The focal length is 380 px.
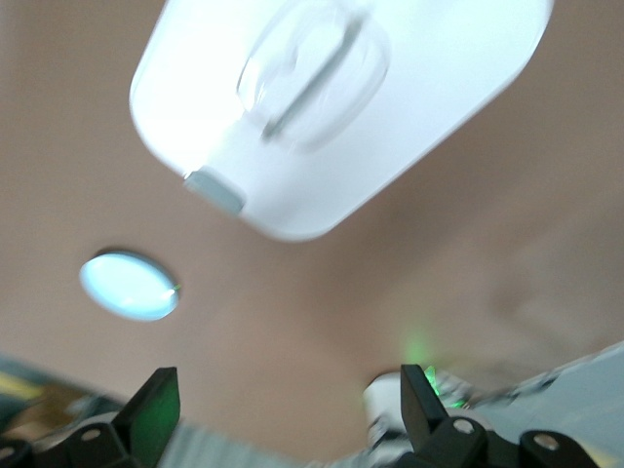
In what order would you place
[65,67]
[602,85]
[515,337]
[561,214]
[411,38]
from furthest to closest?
[515,337]
[561,214]
[65,67]
[602,85]
[411,38]

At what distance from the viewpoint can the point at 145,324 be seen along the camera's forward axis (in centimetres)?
86.1

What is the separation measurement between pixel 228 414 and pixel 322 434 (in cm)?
28.3

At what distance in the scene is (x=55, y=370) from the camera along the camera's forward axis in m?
1.087

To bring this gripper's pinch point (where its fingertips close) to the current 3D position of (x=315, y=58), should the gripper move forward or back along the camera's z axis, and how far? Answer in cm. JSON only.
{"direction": "forward", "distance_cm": 13.9}

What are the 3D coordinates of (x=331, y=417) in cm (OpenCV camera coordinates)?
(4.9, 50.0, 102.9)

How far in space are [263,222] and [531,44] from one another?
28.9cm

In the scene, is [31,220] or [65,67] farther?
[31,220]

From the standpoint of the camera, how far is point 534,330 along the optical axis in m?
0.693

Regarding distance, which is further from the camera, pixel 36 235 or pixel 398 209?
pixel 36 235

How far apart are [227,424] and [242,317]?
56.5 centimetres

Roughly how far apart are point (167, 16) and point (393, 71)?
18.5 centimetres

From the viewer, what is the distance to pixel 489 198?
1.746 ft

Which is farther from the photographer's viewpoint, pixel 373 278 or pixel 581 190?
pixel 373 278

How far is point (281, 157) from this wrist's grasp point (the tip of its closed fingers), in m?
0.243

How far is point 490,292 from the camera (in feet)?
2.121

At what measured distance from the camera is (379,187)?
0.374 meters

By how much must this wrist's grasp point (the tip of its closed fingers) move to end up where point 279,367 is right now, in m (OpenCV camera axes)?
(-0.072, 0.254, 0.735)

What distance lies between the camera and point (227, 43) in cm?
30.3

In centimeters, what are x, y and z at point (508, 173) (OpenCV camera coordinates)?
(26.1, -8.4, 50.4)

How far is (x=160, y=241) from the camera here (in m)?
0.681

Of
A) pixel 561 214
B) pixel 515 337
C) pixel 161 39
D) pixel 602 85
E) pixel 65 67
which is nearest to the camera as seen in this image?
pixel 161 39

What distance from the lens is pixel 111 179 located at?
0.604 meters

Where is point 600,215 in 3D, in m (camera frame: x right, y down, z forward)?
(0.401, -0.028, 0.524)

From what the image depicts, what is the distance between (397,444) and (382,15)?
0.752 m

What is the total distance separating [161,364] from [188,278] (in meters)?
0.377

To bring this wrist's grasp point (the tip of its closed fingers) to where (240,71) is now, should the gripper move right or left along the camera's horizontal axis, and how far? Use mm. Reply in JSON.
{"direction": "left", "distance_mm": 51}
